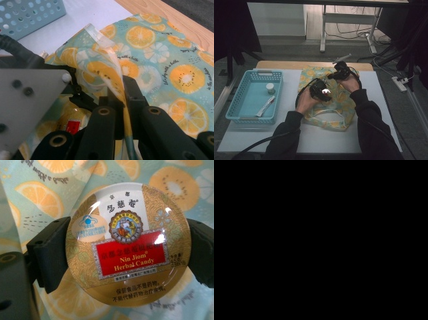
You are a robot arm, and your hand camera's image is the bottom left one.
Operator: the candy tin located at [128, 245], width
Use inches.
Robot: 2.7 in
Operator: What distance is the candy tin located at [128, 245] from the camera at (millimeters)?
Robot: 80 mm
